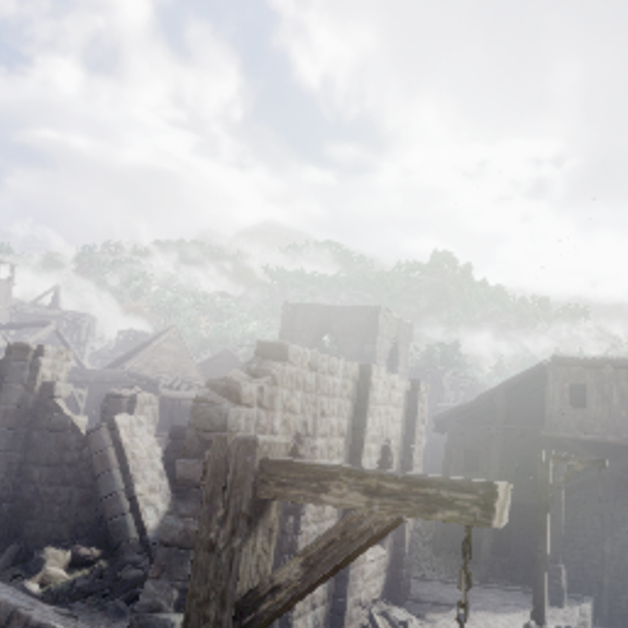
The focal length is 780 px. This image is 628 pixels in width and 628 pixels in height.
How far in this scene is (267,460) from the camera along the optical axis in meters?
4.12

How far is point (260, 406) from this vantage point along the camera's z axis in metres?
16.0

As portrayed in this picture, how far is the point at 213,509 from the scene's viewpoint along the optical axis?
419 centimetres

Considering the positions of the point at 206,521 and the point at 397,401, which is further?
the point at 397,401

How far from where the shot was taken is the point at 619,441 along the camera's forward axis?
29559mm

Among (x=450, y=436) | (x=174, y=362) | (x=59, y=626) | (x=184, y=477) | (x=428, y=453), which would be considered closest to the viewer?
(x=59, y=626)

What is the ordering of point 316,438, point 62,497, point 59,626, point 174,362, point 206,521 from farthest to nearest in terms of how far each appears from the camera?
point 174,362
point 62,497
point 316,438
point 59,626
point 206,521

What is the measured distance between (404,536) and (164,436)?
2512cm

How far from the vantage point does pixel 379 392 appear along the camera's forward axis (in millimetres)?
21901

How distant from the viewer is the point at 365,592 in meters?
22.9

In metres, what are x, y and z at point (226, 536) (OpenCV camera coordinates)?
(-0.37, 1.05, 4.13)

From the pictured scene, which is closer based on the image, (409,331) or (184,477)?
(184,477)

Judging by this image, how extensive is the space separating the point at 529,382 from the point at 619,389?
5.50m

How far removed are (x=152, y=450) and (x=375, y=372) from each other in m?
7.12

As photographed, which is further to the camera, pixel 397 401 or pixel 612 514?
pixel 612 514

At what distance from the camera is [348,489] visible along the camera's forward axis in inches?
153

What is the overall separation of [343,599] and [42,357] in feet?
37.1

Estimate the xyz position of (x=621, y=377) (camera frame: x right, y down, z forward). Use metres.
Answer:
(12.41, 2.60, 30.09)

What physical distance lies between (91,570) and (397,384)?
9.29 metres

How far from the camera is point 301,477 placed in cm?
401

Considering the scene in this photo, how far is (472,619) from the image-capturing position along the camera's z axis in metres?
23.6

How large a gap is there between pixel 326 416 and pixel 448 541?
21.3 meters

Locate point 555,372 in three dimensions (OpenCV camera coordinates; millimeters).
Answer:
(9967, 2408, 31044)
